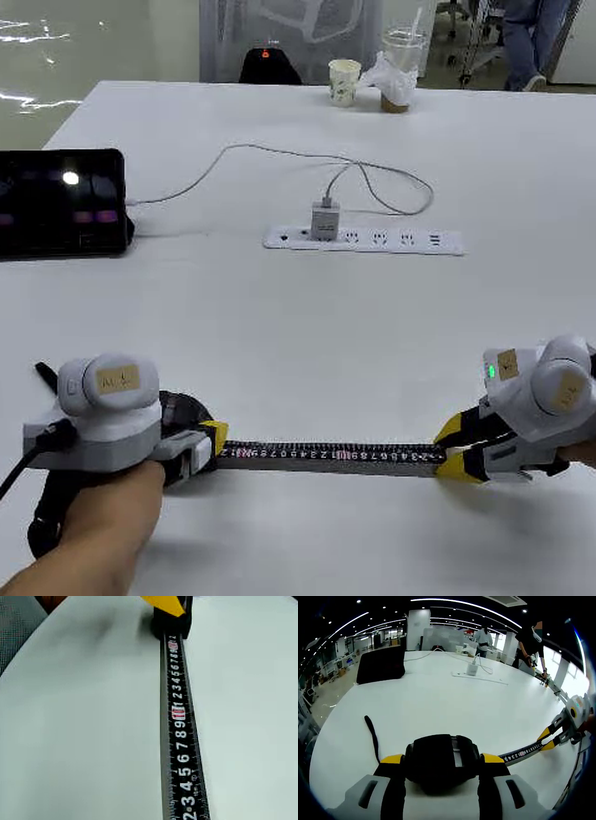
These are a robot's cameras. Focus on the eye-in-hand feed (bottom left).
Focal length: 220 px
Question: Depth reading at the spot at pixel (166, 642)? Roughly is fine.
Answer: approximately 242 mm

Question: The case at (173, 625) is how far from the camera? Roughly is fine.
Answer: approximately 249 mm

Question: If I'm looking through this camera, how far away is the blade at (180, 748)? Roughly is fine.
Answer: approximately 151 mm

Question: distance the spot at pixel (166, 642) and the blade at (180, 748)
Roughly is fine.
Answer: approximately 135 mm

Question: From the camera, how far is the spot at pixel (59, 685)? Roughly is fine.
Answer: approximately 228 mm

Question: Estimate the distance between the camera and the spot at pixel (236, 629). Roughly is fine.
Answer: approximately 287 mm

